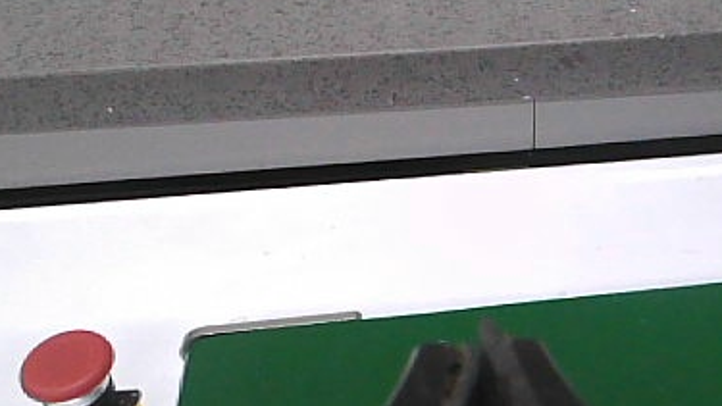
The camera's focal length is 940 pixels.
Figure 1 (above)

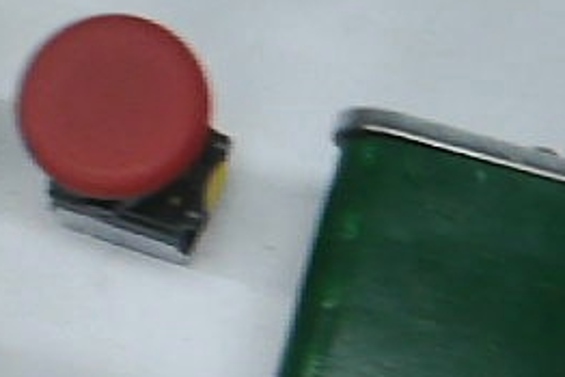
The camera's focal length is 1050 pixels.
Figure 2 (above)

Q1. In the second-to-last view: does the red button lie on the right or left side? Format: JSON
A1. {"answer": "left"}

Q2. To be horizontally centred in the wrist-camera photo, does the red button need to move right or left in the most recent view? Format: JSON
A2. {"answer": "right"}

